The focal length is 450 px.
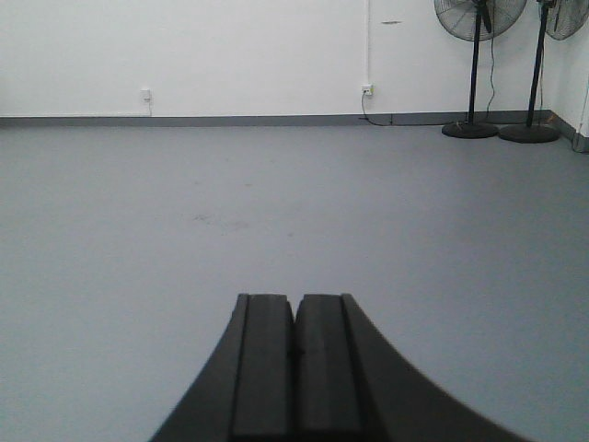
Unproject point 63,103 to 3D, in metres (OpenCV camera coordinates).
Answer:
(-2.217, -0.976, 4.491)

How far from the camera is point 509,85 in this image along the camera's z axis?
132.12 inches

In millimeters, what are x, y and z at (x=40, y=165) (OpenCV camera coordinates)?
(-1886, -288, 3470)

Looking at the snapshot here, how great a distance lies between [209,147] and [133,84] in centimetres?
124.0

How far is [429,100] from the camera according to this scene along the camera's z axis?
3.563 metres

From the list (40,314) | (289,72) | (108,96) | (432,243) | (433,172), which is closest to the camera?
(40,314)

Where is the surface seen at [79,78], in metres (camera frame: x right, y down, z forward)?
(-1.984, -1.172, 4.318)

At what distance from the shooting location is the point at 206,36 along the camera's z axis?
3.821 meters

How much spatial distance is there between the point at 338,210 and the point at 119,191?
1.376 m

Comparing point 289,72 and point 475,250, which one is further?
point 289,72

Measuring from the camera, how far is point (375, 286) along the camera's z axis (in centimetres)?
165.9

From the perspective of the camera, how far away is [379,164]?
2.854 meters

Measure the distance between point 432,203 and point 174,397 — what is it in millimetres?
1529

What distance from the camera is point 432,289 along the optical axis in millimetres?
1621

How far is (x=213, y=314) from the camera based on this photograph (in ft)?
5.203

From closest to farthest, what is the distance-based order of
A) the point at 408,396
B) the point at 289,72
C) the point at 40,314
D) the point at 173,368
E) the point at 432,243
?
the point at 408,396 → the point at 173,368 → the point at 40,314 → the point at 432,243 → the point at 289,72

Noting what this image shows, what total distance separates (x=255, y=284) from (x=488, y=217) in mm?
1122

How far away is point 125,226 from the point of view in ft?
7.581

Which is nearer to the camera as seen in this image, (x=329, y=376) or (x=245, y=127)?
(x=329, y=376)

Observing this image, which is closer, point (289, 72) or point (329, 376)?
point (329, 376)

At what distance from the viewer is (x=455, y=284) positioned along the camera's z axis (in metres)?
1.633

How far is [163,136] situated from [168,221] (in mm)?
1801

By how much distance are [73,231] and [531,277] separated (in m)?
2.082
